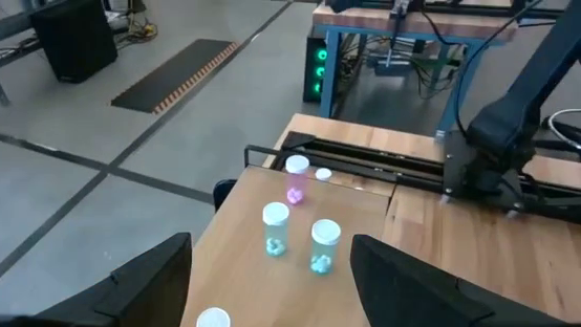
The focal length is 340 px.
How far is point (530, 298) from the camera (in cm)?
47.5
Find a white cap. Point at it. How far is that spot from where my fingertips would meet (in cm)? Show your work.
Where the fingertips would meet: at (279, 250), depth ~ 11.0 cm
White cap: at (214, 321), depth ~ 26.3 cm
Ahead = object depth - fingertip depth = 26.3 - 11.0 = 15.3 cm
Right of the fingertips ~ -3.6 cm
Down from the fingertips ~ 8.2 cm
Straight-line distance = sqrt(ahead**2 + right**2 + down**2) = sqrt(15.3**2 + (-3.6)**2 + 8.2**2) = 17.7 cm
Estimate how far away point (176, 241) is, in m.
0.097
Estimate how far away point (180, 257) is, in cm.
9.0
